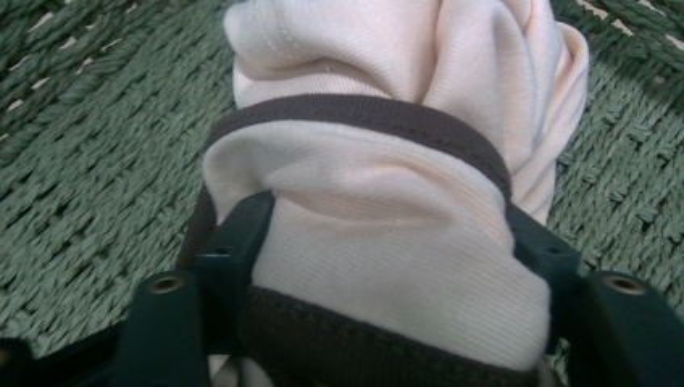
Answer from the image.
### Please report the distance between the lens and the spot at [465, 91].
3 inches

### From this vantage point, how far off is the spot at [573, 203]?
5 inches

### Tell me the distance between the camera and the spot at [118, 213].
4 inches

